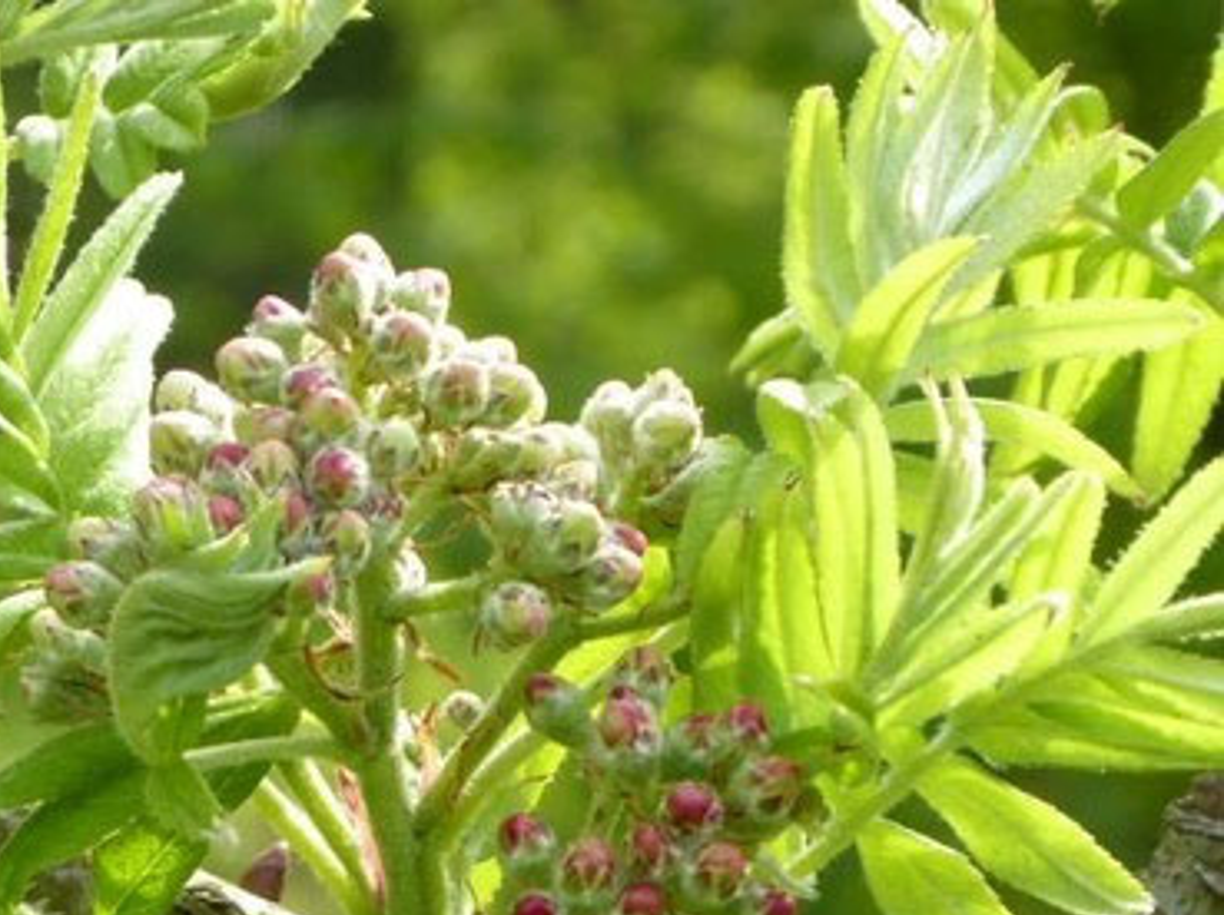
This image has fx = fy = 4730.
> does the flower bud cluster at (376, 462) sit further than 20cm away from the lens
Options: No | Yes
Yes
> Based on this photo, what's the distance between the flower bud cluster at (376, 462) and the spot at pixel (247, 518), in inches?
0.6in
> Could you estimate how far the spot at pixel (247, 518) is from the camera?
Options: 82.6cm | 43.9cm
43.9cm
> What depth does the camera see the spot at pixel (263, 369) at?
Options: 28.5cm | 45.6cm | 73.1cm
45.6cm
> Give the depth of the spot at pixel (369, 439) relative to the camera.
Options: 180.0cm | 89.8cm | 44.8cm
44.8cm
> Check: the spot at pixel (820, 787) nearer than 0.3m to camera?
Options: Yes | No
No
